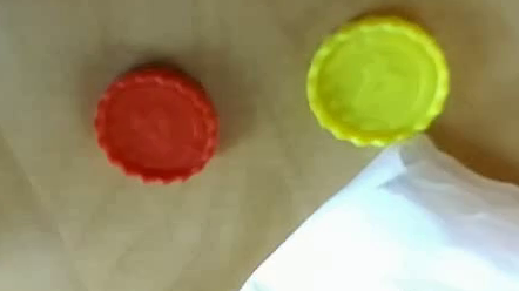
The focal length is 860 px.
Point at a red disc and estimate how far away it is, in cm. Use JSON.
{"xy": [157, 126], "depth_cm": 22.2}
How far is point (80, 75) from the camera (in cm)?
22.3
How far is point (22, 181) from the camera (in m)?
0.249
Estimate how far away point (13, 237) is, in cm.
26.3
